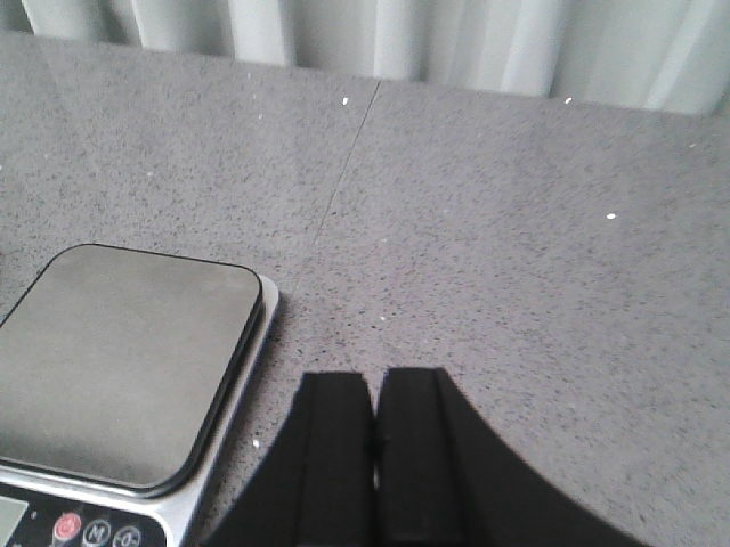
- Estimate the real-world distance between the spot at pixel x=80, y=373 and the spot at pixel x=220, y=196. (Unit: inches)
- 7.6in
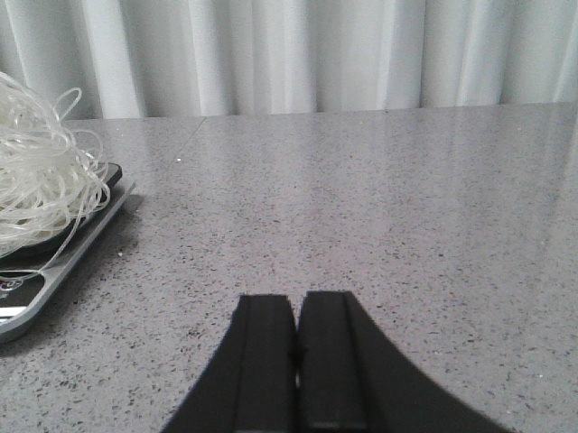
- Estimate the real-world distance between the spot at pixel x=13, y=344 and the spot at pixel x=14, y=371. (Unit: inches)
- 0.9in
